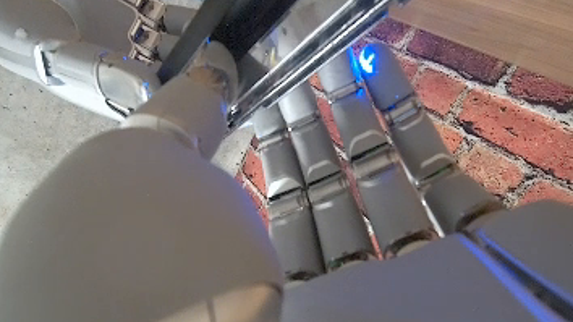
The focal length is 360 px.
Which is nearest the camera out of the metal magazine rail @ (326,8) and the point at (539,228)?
The point at (539,228).
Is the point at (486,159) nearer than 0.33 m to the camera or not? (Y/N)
N.
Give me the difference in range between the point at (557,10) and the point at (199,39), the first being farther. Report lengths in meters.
0.195 m.
